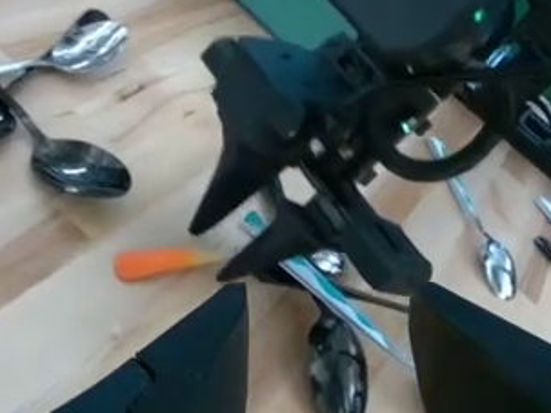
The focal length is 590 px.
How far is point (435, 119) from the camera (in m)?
0.613
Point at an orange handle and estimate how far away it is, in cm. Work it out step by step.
Position in the image: (139, 264)
Endpoints: (114, 269), (217, 254)
Size in pixels = √((217 - 114)² + (269 - 254)²) = 104 px
True size ≈ 6.3 cm
Depth = focal length × true size / size in pixels = 590 × 6.3 / 104 = 35.7 cm
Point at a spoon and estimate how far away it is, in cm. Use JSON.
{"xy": [79, 168], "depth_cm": 33.1}
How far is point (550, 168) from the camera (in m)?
0.654
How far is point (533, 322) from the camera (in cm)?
47.8
